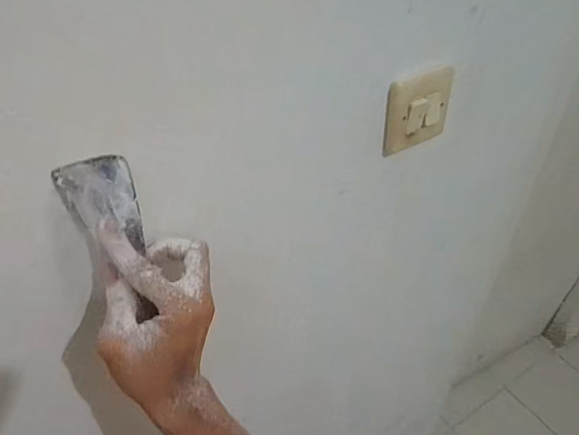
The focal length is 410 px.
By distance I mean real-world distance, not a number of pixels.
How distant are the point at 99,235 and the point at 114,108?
425 mm

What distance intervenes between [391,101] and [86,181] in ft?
0.932

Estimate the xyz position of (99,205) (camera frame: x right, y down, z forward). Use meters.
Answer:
(-0.136, -0.008, 0.293)

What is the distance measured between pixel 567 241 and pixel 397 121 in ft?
4.729

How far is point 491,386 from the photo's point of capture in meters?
1.607

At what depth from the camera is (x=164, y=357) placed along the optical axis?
298mm

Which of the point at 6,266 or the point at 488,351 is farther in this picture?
the point at 488,351

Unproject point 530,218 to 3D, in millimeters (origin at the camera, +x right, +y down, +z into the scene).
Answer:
(967, 4, 1649)

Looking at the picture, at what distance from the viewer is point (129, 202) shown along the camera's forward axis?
30.4cm

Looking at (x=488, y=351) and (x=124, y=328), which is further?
(x=488, y=351)

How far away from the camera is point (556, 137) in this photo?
4.862 ft

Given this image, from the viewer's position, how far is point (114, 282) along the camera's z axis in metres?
0.312

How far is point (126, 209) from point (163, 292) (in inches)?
2.63

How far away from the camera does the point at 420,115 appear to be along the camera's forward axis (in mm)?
423

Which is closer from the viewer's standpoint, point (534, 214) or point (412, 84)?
point (412, 84)

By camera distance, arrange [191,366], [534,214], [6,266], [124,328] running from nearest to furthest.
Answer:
[124,328], [191,366], [6,266], [534,214]

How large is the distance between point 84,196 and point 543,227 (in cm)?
174.8

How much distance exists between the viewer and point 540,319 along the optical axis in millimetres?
1701

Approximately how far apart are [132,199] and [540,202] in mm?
1673

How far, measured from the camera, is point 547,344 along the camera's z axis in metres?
1.680

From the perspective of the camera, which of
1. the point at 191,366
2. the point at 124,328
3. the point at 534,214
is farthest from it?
the point at 534,214

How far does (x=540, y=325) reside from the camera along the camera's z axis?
1.700m

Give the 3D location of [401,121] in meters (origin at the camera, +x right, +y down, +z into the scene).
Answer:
(0.115, -0.098, 0.420)
